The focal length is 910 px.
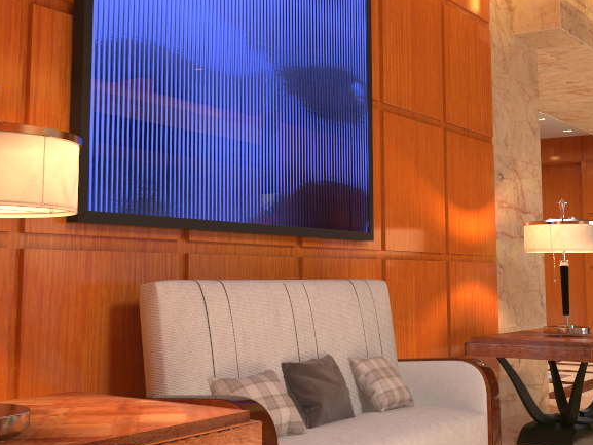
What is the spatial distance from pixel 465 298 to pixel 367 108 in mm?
1628

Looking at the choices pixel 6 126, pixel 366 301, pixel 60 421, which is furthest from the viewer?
pixel 366 301

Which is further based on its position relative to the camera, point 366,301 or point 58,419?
point 366,301

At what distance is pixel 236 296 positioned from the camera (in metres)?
3.37

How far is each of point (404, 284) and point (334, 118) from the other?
114 centimetres

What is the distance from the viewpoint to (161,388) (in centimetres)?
301

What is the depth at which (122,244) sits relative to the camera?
3278 millimetres

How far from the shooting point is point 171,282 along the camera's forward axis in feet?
10.2

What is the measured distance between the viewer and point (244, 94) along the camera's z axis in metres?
3.78

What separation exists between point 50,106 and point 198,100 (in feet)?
2.33

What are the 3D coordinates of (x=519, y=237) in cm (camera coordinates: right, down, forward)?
(161, 11, 665)

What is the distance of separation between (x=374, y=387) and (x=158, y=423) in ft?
5.76

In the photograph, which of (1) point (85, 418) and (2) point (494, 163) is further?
(2) point (494, 163)

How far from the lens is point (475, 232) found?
19.3 ft

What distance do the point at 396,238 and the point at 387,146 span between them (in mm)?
504

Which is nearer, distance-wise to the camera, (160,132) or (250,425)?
(250,425)

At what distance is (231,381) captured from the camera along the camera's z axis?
10.3ft

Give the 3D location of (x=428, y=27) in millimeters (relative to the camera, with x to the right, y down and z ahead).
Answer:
(790, -1172, 5417)

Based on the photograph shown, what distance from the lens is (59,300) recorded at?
3.00 metres

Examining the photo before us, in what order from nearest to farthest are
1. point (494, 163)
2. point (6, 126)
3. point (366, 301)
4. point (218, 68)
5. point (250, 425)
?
1. point (6, 126)
2. point (250, 425)
3. point (218, 68)
4. point (366, 301)
5. point (494, 163)

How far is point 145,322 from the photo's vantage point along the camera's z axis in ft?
10.0

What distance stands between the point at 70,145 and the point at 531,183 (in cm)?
542

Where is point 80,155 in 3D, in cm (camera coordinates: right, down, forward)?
(-72, -22, 301)
